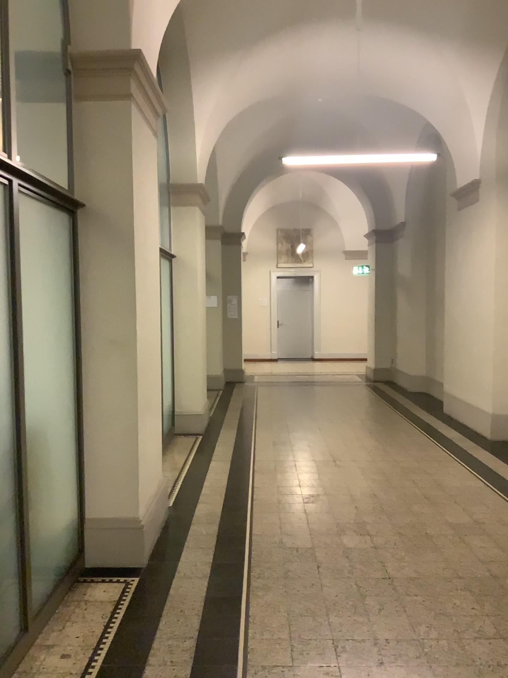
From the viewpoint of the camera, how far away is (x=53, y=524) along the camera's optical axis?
3.14m

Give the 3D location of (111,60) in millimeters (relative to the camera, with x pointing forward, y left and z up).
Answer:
(3279, 824, 1571)

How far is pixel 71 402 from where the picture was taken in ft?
11.5

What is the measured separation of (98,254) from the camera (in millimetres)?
3381

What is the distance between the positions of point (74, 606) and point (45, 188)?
2.13 m

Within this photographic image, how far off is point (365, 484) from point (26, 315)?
322 cm

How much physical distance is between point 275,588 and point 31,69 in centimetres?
324

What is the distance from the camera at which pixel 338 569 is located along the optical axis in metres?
3.30

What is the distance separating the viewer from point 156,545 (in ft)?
12.0

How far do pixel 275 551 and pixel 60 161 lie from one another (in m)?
2.74

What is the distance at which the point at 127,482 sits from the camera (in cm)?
346

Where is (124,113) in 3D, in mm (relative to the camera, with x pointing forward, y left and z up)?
(3391, 772, 1306)

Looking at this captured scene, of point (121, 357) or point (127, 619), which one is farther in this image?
point (121, 357)

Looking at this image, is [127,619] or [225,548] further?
[225,548]

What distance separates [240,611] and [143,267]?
2075 millimetres

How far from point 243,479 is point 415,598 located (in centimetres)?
221

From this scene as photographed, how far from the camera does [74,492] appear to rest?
11.3 feet

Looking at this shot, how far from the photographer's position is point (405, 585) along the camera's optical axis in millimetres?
3115

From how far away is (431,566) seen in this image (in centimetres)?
333

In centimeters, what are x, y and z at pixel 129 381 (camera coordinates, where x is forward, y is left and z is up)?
(350, 77, -31)
